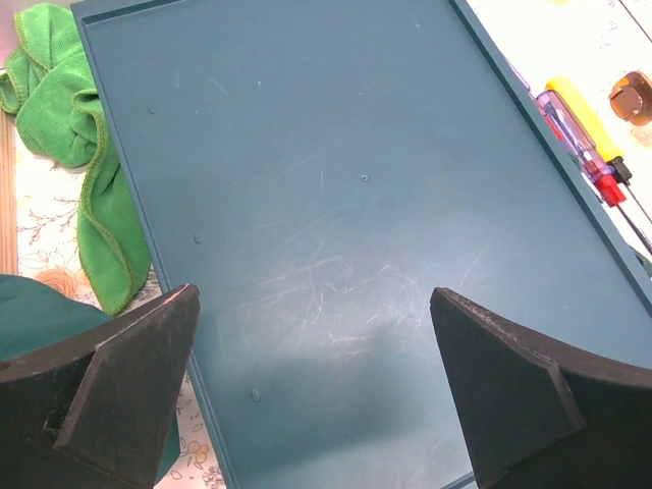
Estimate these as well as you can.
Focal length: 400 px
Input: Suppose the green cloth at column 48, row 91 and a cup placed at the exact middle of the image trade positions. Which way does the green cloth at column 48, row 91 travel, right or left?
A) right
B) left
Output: A
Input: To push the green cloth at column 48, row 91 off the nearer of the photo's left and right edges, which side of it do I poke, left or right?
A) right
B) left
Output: A
